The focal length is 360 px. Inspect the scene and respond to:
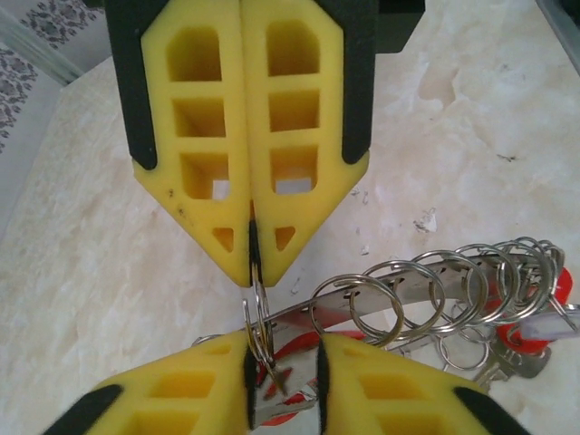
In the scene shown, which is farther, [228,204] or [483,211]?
[483,211]

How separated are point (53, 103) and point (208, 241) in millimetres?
813

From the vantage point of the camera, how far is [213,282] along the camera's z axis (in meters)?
0.289

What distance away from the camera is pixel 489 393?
6.66 inches

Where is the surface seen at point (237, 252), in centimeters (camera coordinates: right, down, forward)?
(-1.0, 0.7, 8.1)

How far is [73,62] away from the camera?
2.403ft

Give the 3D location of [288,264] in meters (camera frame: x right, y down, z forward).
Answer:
(0.001, 0.010, 0.083)

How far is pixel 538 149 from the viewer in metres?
0.204

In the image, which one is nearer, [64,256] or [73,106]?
[64,256]

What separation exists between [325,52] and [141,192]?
36.8cm

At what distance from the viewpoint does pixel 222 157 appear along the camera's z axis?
7.8 centimetres

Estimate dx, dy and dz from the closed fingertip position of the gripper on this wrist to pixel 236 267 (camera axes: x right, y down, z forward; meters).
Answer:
(-0.012, -0.023, -0.012)

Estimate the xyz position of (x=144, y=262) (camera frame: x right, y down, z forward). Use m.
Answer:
(-0.135, 0.040, 0.344)

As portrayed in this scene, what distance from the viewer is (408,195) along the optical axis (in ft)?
0.767

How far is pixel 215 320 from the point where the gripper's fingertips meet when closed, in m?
0.191

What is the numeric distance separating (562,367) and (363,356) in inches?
5.61

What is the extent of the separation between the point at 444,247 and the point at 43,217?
52.4cm

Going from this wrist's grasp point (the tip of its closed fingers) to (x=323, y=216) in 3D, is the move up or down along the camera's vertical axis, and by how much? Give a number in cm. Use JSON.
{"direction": "up", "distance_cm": 3.5}

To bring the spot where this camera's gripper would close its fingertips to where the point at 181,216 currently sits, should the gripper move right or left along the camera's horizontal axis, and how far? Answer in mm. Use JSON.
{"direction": "left", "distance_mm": 24}

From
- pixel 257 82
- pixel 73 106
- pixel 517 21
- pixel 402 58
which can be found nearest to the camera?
pixel 257 82

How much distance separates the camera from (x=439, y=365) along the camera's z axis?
18.5 cm

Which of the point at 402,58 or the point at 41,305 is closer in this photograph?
the point at 402,58

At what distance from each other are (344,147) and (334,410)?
0.052 metres

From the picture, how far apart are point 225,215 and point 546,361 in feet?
0.564

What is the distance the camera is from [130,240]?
37.2 centimetres

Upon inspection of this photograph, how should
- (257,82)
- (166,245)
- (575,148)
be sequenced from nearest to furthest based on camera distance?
(257,82)
(575,148)
(166,245)

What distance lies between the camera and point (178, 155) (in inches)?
3.00
